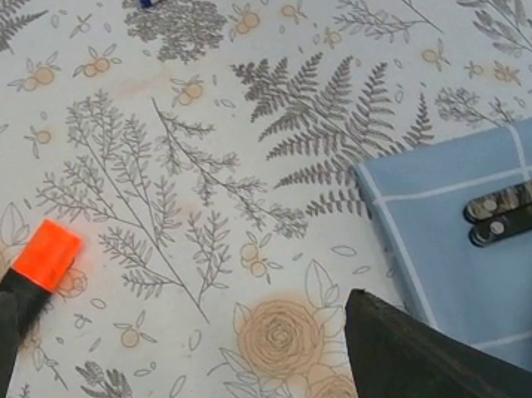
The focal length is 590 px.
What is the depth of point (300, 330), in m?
0.295
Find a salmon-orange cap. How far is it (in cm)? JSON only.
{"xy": [48, 254], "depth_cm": 30.6}
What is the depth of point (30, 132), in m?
0.348
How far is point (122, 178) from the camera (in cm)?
33.2
